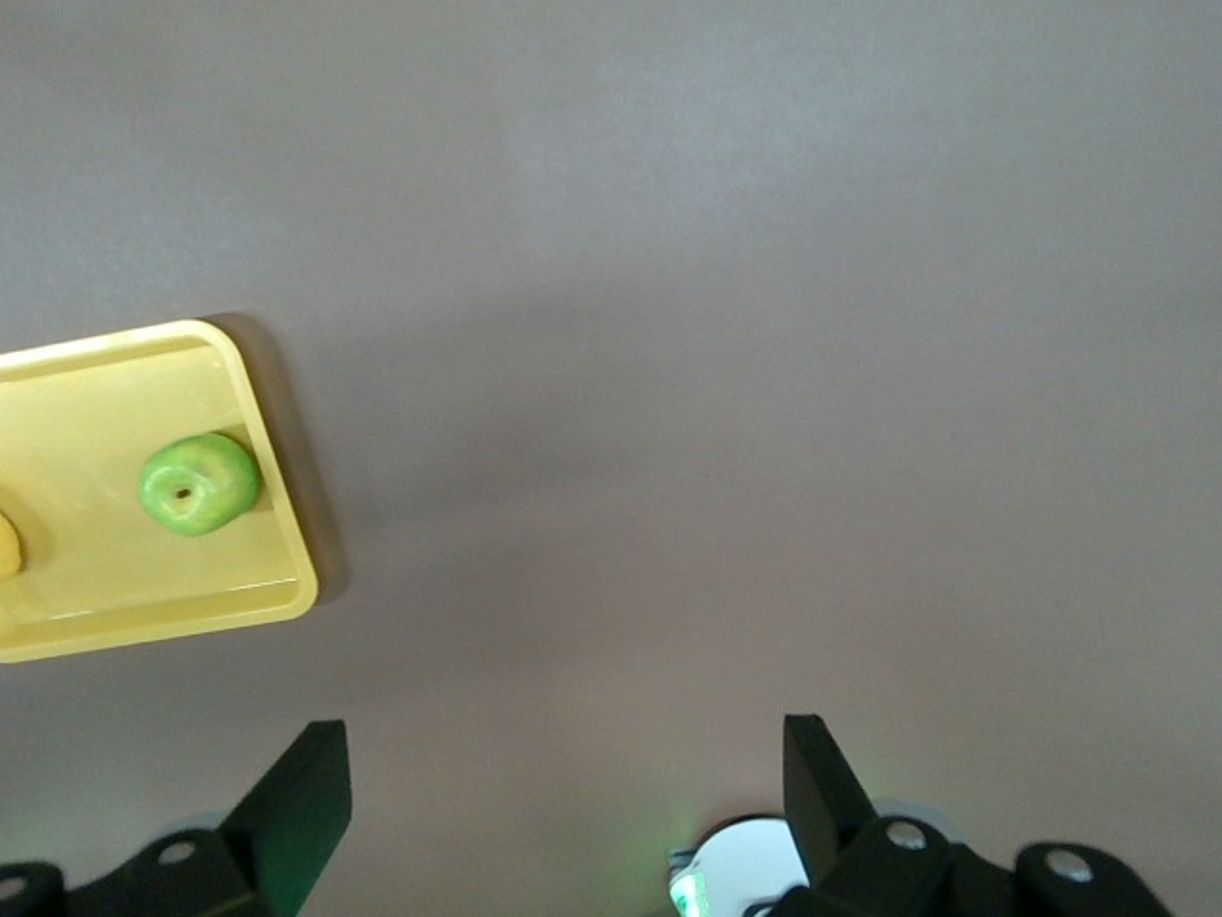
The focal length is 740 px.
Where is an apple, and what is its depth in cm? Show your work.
Pixel: (199, 482)
Edge pixels: (178, 442), (220, 528)
Size in pixels = √((220 − 178)² + (528 − 442)²) = 96 px
Physical size ≈ 7.4 cm
Distance from the camera = focal length × physical size ÷ size in pixels = 740 × 7.4 ÷ 96 = 57.0 cm
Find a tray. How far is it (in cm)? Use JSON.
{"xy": [96, 402], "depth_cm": 61.5}
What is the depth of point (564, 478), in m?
0.630
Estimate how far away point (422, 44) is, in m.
0.524
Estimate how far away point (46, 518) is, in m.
0.653
